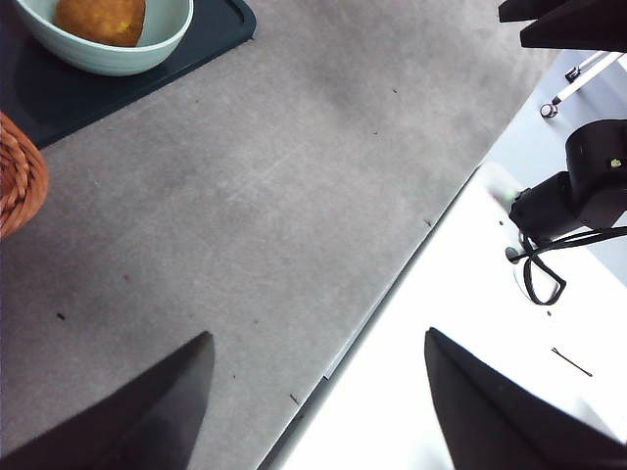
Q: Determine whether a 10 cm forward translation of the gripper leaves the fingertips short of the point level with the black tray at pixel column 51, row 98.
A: Yes.
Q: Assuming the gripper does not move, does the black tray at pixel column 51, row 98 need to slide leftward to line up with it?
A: No.
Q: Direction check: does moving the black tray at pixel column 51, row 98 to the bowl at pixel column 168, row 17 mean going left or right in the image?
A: right
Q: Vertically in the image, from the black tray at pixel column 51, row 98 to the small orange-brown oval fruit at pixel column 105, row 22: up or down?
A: up
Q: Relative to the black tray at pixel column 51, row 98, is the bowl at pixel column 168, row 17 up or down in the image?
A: up
